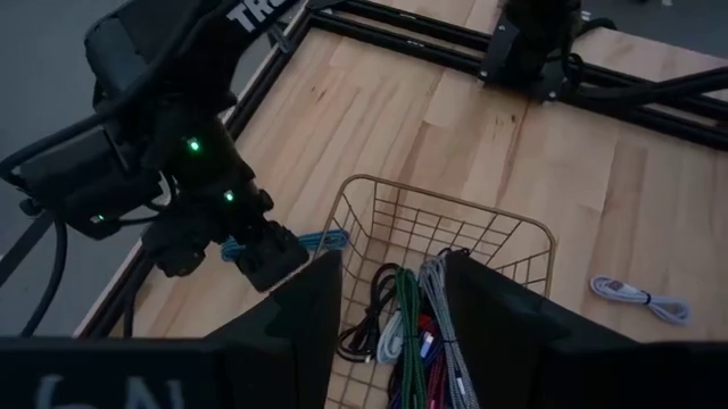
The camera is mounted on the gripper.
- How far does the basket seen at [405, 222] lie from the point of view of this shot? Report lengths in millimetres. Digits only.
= 503
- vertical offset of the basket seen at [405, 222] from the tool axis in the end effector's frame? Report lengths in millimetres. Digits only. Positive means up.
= -134
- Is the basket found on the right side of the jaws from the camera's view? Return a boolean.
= True
